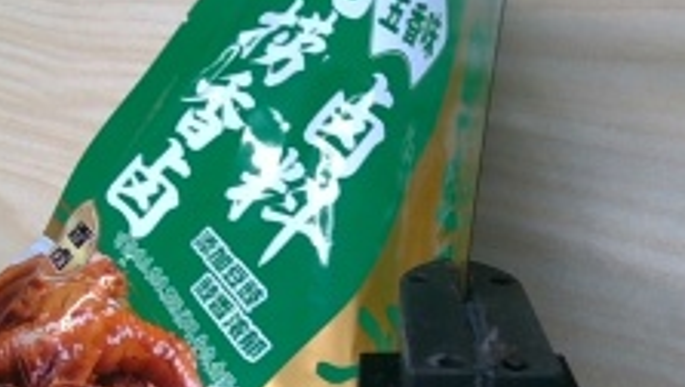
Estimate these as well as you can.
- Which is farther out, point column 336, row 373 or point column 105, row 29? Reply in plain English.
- From the camera's viewpoint, the farther of point column 336, row 373 and point column 105, row 29 is point column 105, row 29.
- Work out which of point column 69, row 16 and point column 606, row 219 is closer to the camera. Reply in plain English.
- The nearer to the camera, of point column 69, row 16 and point column 606, row 219, is point column 606, row 219.
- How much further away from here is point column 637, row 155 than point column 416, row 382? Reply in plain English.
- The extra depth of point column 637, row 155 over point column 416, row 382 is 8.1 centimeters.
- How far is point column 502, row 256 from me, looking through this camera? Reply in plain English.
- The camera depth at point column 502, row 256 is 16.1 centimeters.
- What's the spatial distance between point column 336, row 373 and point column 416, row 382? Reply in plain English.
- Point column 336, row 373 and point column 416, row 382 sit about 7.3 centimeters from each other.
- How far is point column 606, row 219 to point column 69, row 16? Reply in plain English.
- From point column 606, row 219 to point column 69, row 16 it is 20.0 centimeters.
